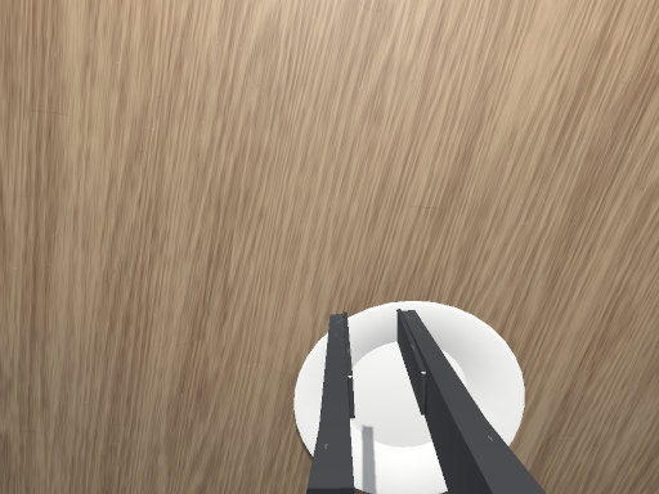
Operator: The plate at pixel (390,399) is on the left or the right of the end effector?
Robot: Right
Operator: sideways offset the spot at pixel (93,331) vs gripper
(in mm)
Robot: Left 178 mm
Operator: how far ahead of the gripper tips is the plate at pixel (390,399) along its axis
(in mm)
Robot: 120 mm
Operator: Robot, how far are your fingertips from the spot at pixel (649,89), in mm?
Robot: 223 mm
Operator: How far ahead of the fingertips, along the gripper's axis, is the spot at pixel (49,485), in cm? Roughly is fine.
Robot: 13 cm
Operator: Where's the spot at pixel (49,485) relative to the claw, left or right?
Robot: Left
